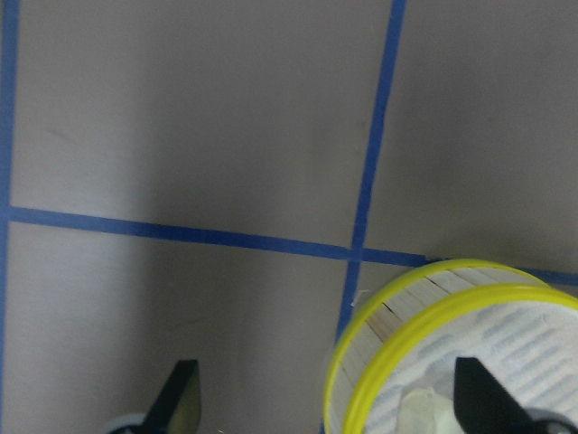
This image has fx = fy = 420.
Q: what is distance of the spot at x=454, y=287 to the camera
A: 309mm
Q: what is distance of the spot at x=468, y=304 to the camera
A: 284mm
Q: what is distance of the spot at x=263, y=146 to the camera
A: 294mm
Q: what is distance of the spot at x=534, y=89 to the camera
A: 313mm
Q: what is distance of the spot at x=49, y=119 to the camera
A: 273mm
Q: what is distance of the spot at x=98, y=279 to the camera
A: 293mm
